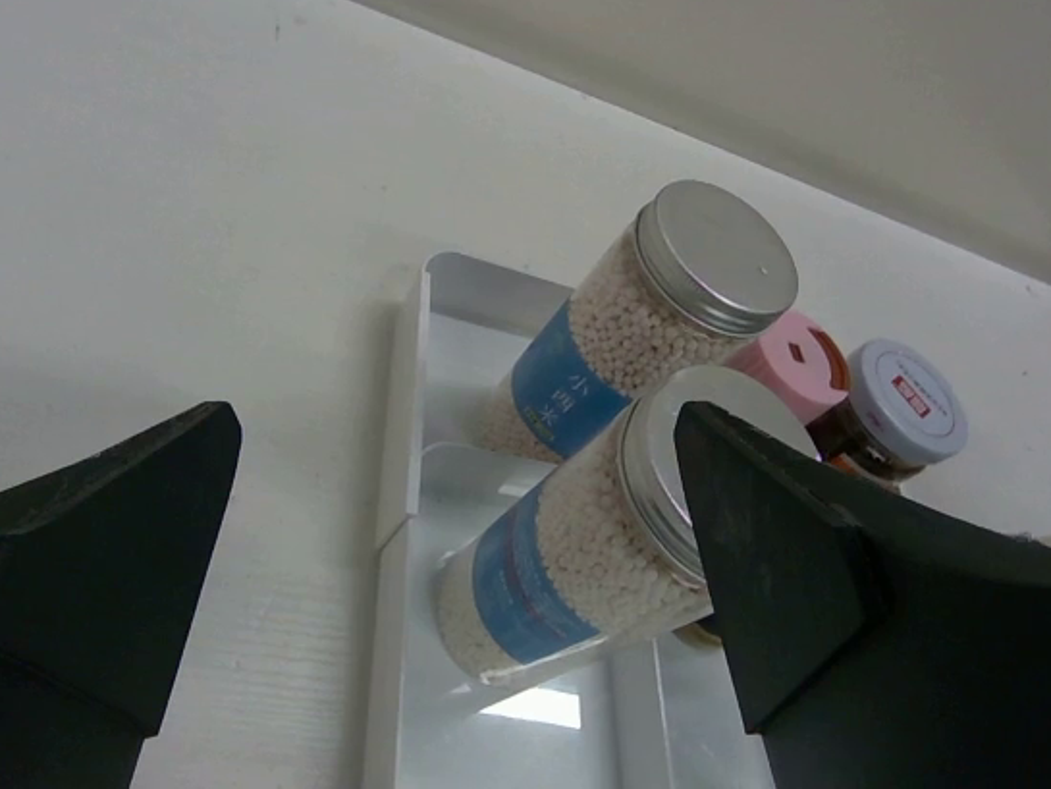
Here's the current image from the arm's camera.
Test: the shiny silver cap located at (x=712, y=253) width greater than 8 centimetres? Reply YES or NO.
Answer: NO
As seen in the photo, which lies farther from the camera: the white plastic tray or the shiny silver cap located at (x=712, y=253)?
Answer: Between the white plastic tray and the shiny silver cap located at (x=712, y=253), the one lying at greater depth is the white plastic tray.
